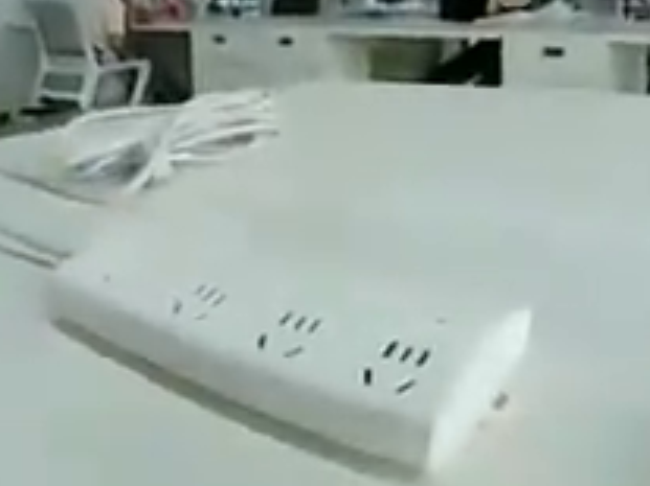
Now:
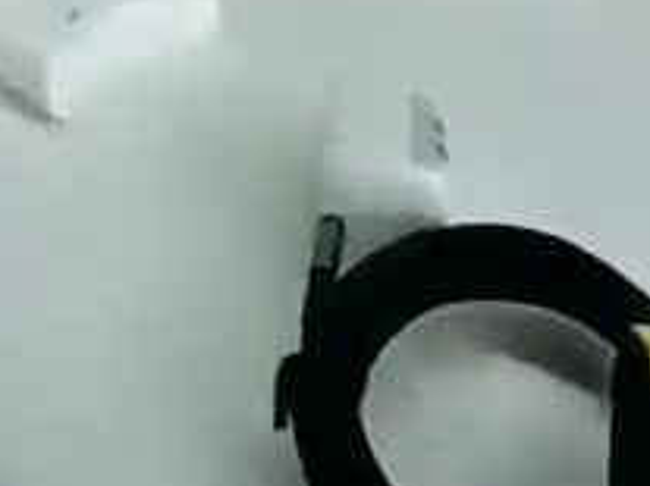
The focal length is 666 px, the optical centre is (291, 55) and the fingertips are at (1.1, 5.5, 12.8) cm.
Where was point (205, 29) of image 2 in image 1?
[521, 350]
